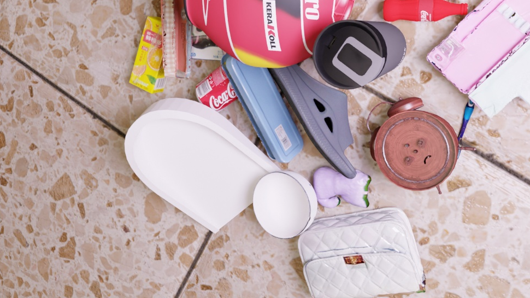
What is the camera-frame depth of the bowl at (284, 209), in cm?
85.8
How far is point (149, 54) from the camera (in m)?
0.919
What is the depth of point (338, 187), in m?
0.825
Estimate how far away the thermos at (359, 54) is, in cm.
69.2
